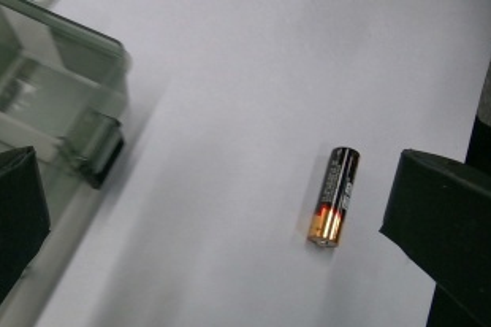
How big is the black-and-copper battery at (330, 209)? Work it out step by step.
Physical size ≈ 5.1 cm
Endpoints: (321, 245), (347, 147)
Size in the image = √((347 - 321)² + (245 - 147)²) = 101 px
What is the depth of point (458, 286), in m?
0.069
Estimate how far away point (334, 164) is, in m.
0.169
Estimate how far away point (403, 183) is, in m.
0.082
